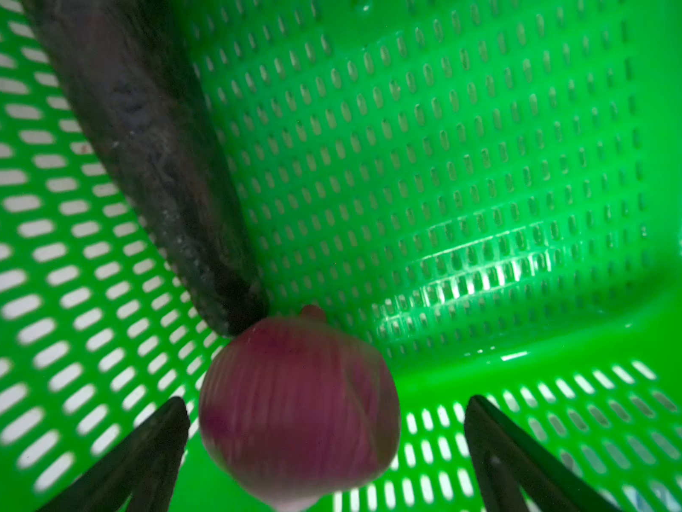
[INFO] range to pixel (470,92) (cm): 11.2
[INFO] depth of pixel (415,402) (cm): 14.5
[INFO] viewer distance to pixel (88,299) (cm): 9.3
